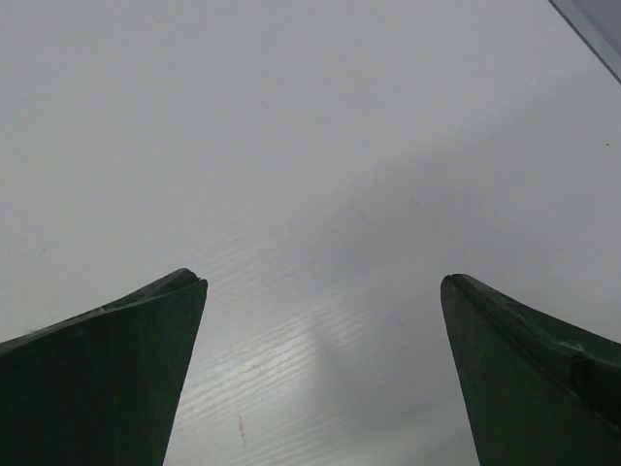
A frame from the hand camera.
pixel (300, 90) z distance from camera = 303 mm
depth order pixel (65, 401) vs pixel (445, 247) - farther = pixel (445, 247)
pixel (478, 318) distance from viewpoint = 113 mm
estimated depth of pixel (324, 173) = 279 mm
pixel (396, 179) z-depth = 268 mm
